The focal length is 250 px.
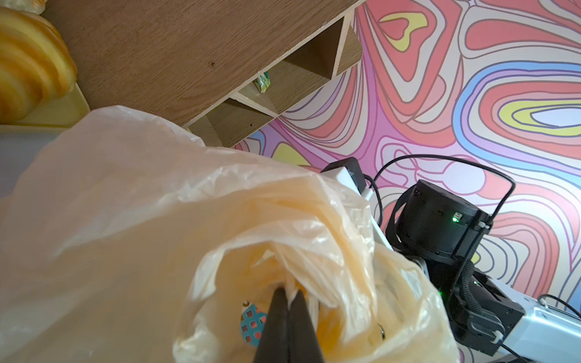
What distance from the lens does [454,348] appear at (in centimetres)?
9.9

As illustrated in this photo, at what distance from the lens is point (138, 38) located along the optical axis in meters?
0.275

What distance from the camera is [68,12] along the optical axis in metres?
0.280

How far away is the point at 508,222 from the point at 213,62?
72.8cm

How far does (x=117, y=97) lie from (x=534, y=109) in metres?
0.818

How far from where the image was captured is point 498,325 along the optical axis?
0.860ft

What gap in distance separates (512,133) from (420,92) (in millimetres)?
224

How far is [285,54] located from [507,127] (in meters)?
0.603

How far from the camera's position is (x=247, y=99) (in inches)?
13.46

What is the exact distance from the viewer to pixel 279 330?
7.4cm

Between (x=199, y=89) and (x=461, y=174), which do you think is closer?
(x=199, y=89)

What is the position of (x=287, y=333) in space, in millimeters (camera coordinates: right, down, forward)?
(-1, 39, 74)

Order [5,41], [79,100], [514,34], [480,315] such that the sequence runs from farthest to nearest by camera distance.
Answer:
[514,34]
[79,100]
[480,315]
[5,41]

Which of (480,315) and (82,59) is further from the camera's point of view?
(82,59)

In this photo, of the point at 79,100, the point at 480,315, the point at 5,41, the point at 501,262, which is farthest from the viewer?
the point at 501,262

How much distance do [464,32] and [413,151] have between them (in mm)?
280

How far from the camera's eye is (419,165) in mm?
622

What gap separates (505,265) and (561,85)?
0.407 m

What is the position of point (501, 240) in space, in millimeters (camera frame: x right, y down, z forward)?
(506, 131, 626)

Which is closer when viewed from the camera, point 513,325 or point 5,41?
point 5,41

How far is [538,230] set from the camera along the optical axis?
61.3 centimetres

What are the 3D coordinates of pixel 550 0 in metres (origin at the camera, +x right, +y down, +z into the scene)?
(0.576, -0.377, 0.541)

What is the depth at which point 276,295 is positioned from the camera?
89 millimetres
